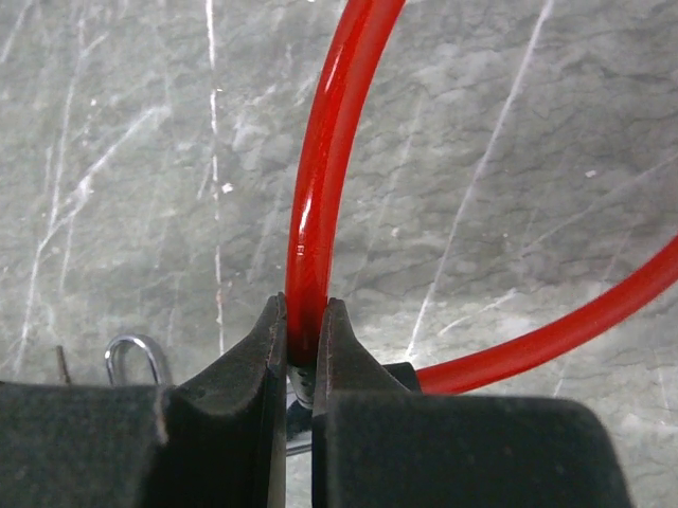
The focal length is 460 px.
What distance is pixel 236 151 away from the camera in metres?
0.28

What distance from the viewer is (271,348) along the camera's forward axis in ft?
0.33

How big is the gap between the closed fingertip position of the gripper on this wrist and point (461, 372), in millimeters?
57

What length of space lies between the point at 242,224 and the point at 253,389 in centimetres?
21.9

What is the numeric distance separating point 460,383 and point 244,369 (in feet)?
0.31

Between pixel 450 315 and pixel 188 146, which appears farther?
pixel 188 146

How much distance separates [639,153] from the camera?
8.48 inches

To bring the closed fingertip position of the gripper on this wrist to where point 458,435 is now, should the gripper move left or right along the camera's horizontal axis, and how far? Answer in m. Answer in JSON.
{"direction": "right", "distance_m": 0.018}

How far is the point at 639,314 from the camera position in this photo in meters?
0.22

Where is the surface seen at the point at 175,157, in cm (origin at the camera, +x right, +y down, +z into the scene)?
(-10.8, -6.4, 30.0)

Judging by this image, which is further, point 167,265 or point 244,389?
point 167,265

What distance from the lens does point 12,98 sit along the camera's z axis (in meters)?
0.35

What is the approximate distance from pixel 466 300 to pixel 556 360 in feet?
0.17

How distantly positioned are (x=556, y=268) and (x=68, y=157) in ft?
1.09

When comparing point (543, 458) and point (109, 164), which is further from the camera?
point (109, 164)

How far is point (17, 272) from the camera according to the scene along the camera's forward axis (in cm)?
35.5

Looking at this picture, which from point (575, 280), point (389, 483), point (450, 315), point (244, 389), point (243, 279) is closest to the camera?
point (389, 483)

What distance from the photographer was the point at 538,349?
0.551 feet

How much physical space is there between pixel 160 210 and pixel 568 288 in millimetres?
250

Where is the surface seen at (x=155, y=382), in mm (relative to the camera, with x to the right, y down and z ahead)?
(-126, 88, 311)

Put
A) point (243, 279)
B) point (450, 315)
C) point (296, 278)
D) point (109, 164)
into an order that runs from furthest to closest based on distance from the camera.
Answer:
point (109, 164), point (243, 279), point (450, 315), point (296, 278)

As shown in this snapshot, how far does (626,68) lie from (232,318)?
25.1cm

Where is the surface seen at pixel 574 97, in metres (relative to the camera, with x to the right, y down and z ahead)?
(0.114, -0.075, 0.223)

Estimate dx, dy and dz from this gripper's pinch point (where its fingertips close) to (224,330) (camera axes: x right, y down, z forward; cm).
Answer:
(-6.4, 3.1, 14.5)

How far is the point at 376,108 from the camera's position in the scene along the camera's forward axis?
0.25 meters

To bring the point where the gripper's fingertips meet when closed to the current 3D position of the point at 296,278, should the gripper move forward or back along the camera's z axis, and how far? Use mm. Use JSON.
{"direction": "back", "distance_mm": 19}

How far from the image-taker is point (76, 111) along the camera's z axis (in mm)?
325
